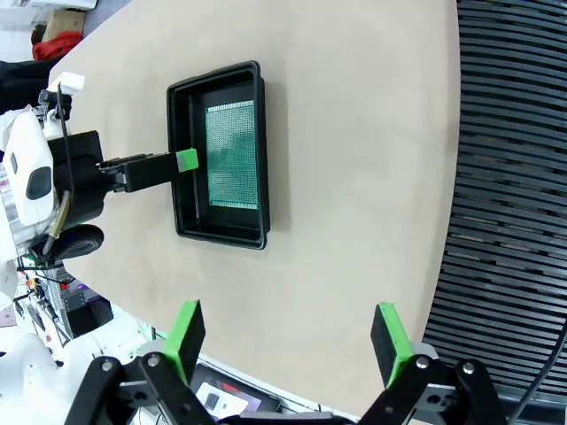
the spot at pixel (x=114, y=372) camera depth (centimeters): 8
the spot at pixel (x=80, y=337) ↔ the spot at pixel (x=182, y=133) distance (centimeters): 72
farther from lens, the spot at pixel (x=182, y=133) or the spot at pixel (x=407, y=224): spot at pixel (x=182, y=133)
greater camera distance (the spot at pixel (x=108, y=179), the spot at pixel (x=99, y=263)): spot at pixel (x=99, y=263)
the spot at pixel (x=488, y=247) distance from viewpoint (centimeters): 21
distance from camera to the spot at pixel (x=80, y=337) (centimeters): 72
